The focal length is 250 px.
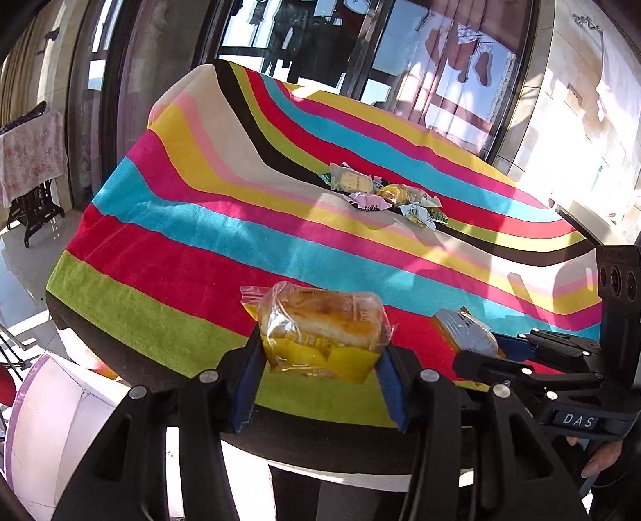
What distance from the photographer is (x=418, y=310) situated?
0.22 m

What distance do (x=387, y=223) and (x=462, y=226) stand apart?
0.23m

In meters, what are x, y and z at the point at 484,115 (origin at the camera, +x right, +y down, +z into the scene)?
(0.654, -0.585, 0.728)

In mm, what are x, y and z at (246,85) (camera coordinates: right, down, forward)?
(-122, -290, 331)

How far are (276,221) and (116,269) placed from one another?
17.4 cm

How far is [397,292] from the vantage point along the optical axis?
23.5cm

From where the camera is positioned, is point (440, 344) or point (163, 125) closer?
point (440, 344)

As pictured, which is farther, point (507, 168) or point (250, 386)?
point (507, 168)

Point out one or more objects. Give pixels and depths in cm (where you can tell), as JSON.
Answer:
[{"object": "cloth-covered stand", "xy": [30, 156]}, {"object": "striped table", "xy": [239, 225], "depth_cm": 24.9}]

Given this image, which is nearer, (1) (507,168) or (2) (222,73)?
(2) (222,73)

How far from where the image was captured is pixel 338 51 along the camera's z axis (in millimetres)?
642

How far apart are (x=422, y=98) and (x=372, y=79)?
204 mm

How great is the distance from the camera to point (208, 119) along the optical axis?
0.918ft

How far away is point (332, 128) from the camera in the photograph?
1.632 ft

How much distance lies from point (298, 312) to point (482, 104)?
109.8 cm

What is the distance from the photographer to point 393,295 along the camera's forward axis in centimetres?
23.0

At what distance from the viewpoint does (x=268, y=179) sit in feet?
1.21

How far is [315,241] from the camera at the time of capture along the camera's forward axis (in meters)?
0.27
